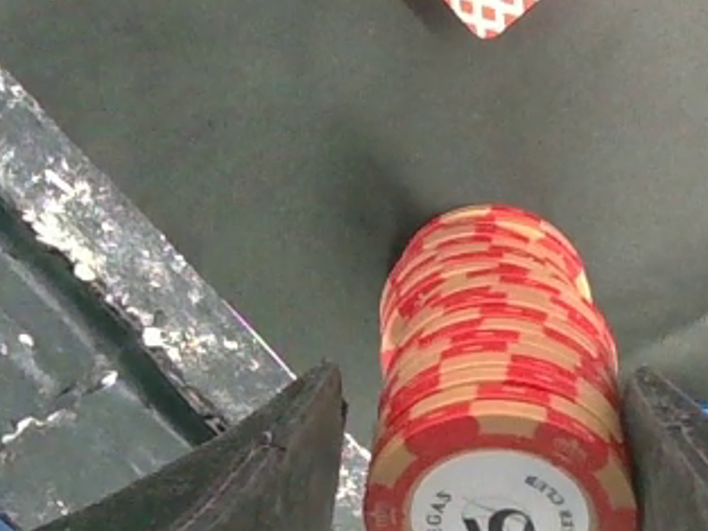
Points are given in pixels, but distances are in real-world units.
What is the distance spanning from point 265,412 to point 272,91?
7.4cm

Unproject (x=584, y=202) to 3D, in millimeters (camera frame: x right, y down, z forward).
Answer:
(45, -12, 171)

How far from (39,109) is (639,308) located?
133 millimetres

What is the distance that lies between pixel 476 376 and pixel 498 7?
0.059 m

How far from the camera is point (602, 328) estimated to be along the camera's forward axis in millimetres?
149

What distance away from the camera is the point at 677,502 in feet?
0.321

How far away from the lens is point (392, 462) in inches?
4.81

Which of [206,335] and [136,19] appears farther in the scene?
[206,335]

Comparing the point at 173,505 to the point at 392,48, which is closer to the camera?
the point at 173,505

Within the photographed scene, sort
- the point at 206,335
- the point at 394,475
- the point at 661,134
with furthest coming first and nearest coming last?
the point at 206,335 > the point at 661,134 > the point at 394,475

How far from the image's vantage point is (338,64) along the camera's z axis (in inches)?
6.64

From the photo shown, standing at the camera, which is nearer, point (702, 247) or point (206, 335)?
point (702, 247)

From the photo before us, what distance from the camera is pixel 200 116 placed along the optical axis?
0.589 ft

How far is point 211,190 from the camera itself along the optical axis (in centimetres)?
18.6

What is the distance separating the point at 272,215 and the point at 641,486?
3.78 inches

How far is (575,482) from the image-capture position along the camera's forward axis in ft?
0.386

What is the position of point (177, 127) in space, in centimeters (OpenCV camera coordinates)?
(-3.4, -2.7, 18.2)

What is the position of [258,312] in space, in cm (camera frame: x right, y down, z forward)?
(-2.0, 1.0, 19.7)

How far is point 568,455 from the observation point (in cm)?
11.7

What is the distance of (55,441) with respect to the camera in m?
0.232

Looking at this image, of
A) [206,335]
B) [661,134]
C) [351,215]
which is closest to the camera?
[661,134]

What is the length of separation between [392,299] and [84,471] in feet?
0.359
